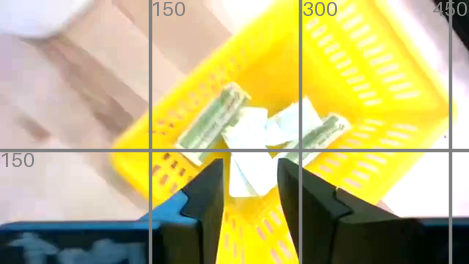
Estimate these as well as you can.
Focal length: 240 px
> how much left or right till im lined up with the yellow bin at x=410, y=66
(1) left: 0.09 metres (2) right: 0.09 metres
2
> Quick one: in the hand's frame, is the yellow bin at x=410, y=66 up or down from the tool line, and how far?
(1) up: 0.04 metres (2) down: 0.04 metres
1
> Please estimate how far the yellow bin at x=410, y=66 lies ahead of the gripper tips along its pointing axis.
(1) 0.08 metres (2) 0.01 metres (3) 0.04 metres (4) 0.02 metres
3
